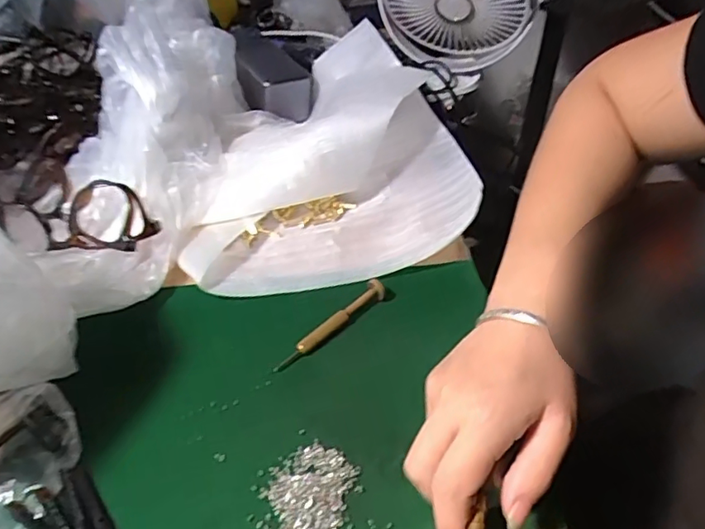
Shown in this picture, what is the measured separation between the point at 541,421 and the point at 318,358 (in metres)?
0.15

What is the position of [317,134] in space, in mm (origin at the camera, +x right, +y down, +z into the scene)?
(-27, -103, 446)

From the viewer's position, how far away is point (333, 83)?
54.4 cm

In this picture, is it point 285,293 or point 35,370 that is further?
point 285,293

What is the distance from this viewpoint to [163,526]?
30.0cm

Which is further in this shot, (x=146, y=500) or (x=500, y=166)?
(x=500, y=166)

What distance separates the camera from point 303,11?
0.74 meters

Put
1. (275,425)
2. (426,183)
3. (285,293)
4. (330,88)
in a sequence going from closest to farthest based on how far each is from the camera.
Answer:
(275,425) → (285,293) → (426,183) → (330,88)

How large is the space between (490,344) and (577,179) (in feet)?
0.40

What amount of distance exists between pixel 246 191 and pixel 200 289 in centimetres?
9.5

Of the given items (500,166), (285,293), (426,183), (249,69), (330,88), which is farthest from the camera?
(500,166)

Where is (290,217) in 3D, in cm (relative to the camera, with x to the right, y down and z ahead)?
(-5.2, -3.9, 47.6)

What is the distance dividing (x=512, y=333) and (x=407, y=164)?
0.754ft

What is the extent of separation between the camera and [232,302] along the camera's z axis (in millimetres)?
407

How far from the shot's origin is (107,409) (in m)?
0.35

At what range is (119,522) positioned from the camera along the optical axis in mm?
302

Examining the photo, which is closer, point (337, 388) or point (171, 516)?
point (171, 516)

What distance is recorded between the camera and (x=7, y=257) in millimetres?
308

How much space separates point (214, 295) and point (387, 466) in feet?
0.57

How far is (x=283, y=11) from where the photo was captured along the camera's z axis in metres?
0.69

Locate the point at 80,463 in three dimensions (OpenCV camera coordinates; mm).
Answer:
(-157, 115, 326)

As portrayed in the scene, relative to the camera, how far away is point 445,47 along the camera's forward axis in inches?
25.25

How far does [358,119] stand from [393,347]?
189mm
